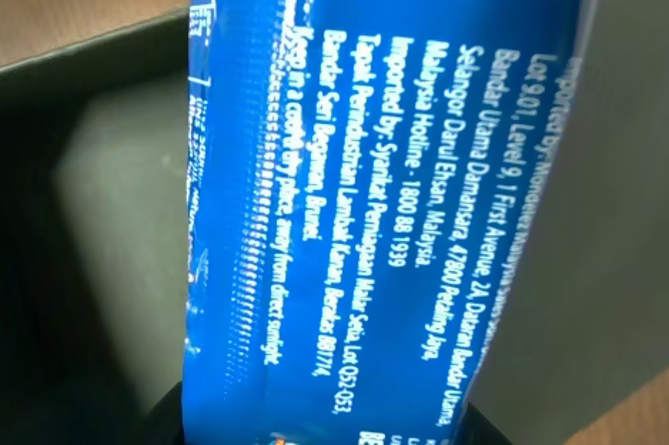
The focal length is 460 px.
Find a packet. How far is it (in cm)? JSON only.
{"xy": [380, 104], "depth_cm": 5.1}
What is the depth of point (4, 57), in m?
0.216
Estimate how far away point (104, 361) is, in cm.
25.2
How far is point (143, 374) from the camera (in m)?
0.253
